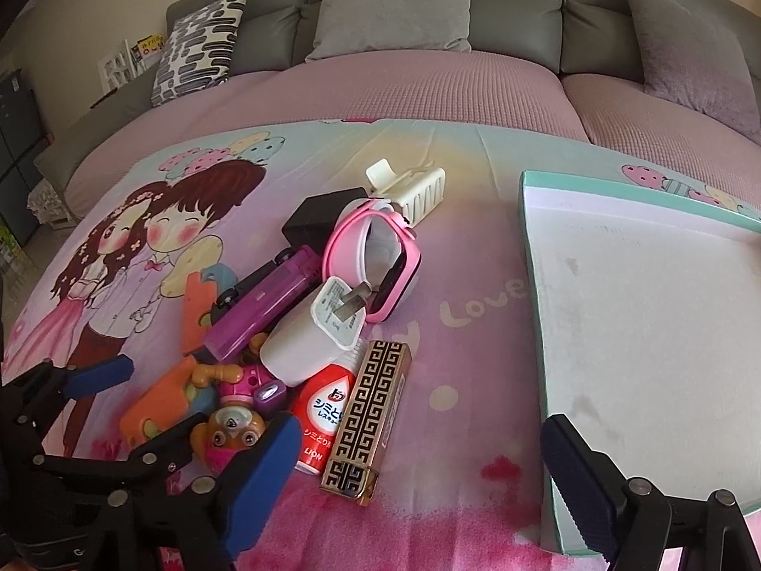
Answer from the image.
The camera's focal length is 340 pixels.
<question>What's the actual width across the gold-patterned box at (366,418) in centimeters? Answer in JSON.</question>
<answer>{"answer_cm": 2.4}</answer>
<question>Please estimate how far the red bottle at (325,413) lies from the pink watch at (380,259). Answer in centimeters. Answer in JSON.</question>
<answer>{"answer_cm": 10.6}</answer>
<question>Along the viewing direction, how far away is the gold-patterned box at (366,418) in centimeters? Answer in JSON.</question>
<answer>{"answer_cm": 14.7}</answer>
<question>Quick one: the pink watch at (380,259) or the red bottle at (325,413), which is farther out from the camera? Answer in JSON.</question>
<answer>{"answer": "pink watch"}</answer>
<question>So how far away from us is the empty teal-rimmed tray at (539,320) in this picture in centimeters? Answer in JSON.</question>
<answer>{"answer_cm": 15.0}</answer>
